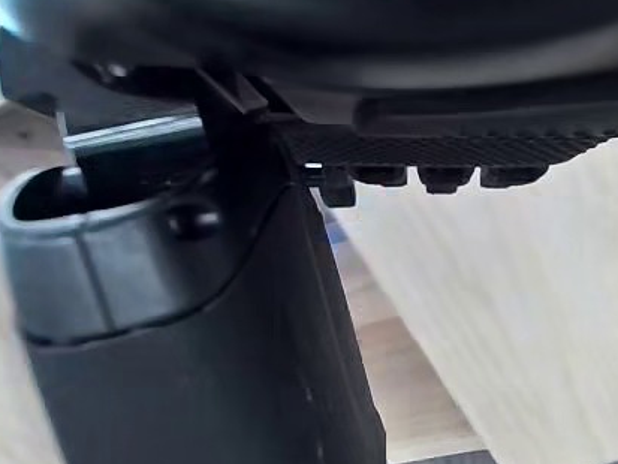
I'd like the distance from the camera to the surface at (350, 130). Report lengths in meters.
0.068 m.
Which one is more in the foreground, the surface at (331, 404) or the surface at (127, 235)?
The surface at (127, 235).
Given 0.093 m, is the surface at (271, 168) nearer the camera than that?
Yes.
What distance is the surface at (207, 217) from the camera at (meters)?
0.056 m.
